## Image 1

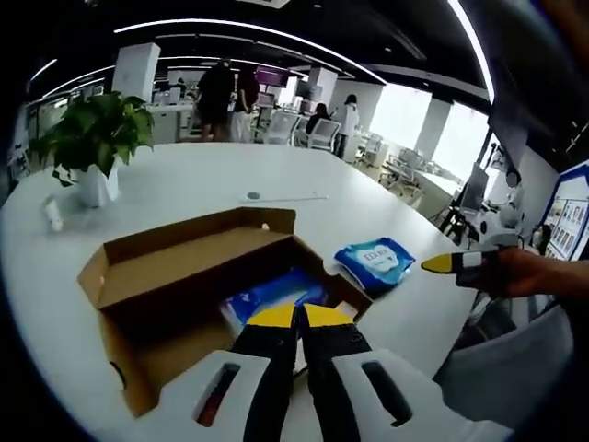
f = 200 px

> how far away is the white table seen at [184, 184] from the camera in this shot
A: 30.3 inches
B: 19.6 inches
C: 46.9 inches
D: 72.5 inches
B
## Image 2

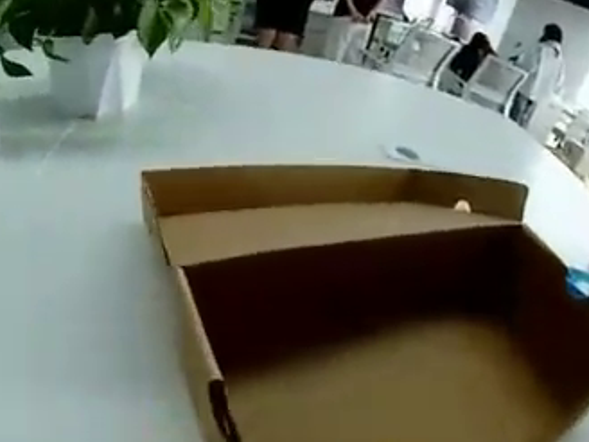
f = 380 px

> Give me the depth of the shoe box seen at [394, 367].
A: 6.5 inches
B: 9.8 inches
B
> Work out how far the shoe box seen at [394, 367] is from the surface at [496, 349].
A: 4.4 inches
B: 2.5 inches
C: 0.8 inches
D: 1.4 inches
A
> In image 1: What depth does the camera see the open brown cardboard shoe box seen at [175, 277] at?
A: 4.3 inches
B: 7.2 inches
B
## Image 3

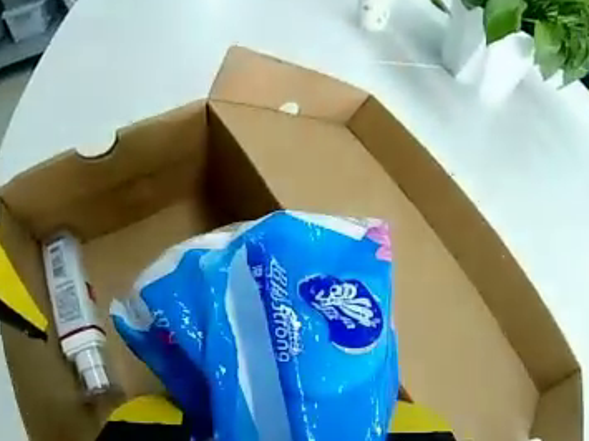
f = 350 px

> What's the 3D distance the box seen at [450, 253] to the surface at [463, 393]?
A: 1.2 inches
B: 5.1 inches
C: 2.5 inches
B
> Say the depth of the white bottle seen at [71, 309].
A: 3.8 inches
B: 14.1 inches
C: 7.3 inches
C
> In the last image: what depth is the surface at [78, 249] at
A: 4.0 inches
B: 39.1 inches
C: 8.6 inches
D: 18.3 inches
C
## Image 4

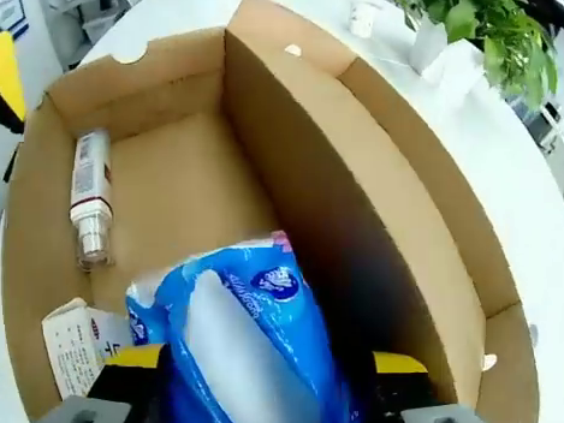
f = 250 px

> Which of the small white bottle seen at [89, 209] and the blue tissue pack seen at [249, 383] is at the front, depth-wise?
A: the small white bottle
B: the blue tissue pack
B
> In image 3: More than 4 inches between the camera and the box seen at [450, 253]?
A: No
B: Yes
B
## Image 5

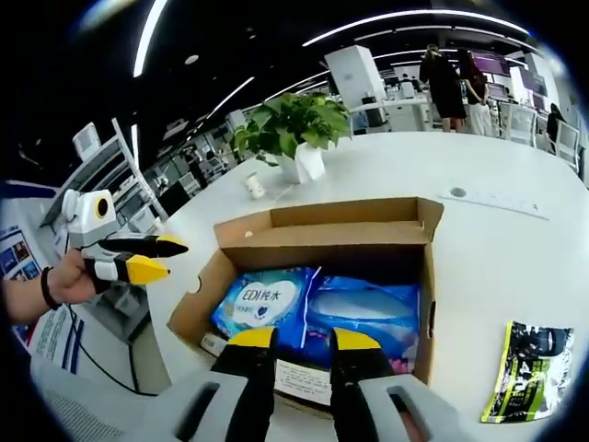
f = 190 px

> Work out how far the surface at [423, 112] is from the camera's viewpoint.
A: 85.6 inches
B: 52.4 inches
A
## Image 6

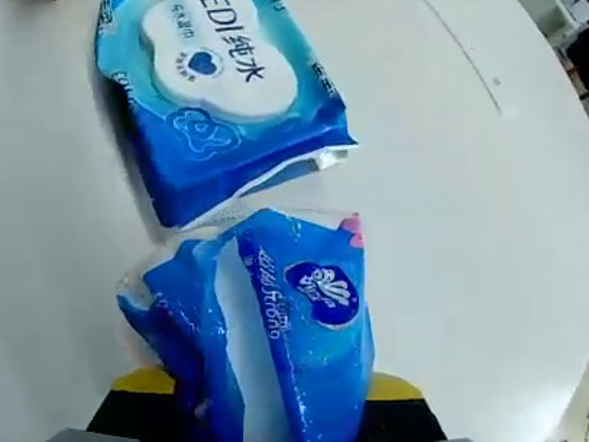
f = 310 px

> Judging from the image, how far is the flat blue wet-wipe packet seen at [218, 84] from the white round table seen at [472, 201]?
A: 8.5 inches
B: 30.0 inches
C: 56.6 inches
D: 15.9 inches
A
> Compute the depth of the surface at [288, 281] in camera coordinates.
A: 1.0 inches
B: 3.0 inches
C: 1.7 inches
B
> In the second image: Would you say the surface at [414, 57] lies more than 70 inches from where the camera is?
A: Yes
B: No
A
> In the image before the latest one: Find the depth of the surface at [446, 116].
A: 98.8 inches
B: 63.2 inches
B
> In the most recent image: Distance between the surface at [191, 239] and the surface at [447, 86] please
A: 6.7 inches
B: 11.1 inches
B
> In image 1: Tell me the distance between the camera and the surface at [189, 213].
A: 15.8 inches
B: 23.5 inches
A
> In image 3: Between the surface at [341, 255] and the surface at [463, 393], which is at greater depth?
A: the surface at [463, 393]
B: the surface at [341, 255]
A
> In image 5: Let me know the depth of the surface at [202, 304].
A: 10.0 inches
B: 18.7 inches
A
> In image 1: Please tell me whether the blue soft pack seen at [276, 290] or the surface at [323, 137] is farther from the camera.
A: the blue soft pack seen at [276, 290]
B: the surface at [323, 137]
B
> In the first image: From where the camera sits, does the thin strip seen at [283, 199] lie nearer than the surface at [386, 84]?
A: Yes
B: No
A
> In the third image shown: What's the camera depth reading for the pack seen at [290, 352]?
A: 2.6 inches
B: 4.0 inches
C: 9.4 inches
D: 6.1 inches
A
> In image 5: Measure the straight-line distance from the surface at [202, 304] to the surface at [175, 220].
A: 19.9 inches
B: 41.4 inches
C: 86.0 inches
B
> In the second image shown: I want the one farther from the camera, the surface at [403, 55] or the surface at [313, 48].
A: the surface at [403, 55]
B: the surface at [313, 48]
B
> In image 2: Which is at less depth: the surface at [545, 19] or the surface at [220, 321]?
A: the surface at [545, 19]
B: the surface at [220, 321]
B
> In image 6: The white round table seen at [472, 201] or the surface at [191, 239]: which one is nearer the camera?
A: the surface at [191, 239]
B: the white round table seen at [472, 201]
A
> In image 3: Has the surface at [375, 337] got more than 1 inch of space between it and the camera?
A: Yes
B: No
A
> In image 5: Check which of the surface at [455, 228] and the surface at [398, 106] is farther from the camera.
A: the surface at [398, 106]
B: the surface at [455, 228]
A
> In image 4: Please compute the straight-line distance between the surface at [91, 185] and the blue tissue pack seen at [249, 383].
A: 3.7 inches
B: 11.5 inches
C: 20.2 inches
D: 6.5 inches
D
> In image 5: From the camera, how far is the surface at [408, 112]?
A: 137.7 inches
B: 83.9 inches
B
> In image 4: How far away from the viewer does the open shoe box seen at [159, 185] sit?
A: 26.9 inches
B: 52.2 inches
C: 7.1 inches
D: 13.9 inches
C
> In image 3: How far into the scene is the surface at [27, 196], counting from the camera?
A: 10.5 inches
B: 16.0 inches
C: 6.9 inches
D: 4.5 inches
C
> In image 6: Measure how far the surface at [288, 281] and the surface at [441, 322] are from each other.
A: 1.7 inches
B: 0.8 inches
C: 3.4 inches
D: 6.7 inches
D
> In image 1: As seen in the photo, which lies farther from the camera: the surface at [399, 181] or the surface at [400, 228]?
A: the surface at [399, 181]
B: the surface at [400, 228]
A
